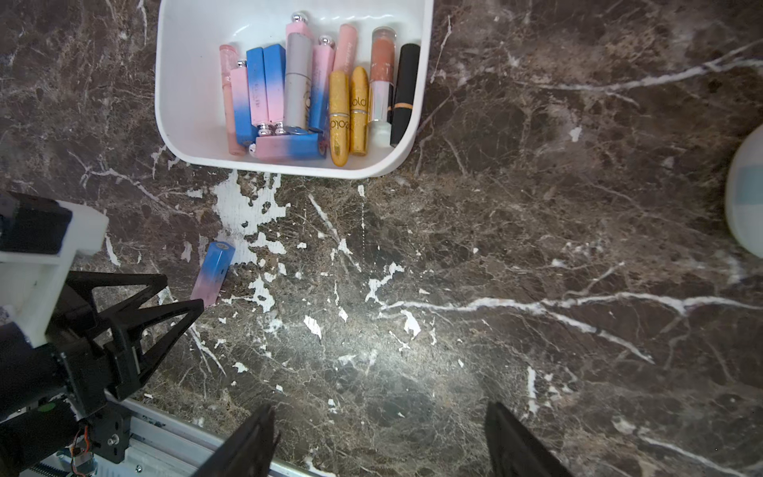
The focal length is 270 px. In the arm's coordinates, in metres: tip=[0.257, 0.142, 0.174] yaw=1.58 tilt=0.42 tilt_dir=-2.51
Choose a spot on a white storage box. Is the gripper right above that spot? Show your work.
White storage box: at (200, 25)
Going straight down, the gripper lands at: (424, 272)
Offset right in the picture ≈ -0.228 m
Offset up in the picture ≈ 0.225 m
Picture right, in the arm's axes = (cos(yaw), sin(yaw)) = (cos(1.58), sin(1.58)) = (-0.009, 1.000)
Picture up, in the arm's axes = (-sin(yaw), cos(yaw)) = (-1.000, -0.009)
Move = offset right × picture right + offset up × picture up = -0.228 × (-0.009, 1.000) + 0.225 × (-1.000, -0.009) = (-0.223, -0.230) m
New position = tip + move = (0.257, 0.142) + (-0.223, -0.230) = (0.034, -0.088) m
Distance to move = √((-0.223)² + (-0.230)²) = 0.320 m
Lined up (within 0.02 m)? 0.320 ≥ 0.02, so no
